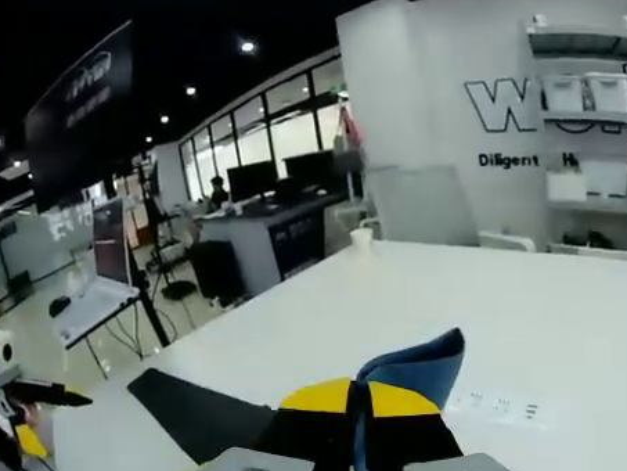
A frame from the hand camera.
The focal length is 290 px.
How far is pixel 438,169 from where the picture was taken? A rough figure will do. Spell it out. One hundred nineteen centimetres.
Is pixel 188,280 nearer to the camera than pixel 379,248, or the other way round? Pixel 379,248.
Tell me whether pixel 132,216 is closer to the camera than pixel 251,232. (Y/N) N.
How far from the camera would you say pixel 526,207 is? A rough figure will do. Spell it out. One hundred ninety-two centimetres.
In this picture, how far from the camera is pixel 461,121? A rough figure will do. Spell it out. Two hundred eleven centimetres.
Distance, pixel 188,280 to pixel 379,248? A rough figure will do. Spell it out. Three hundred nine centimetres.
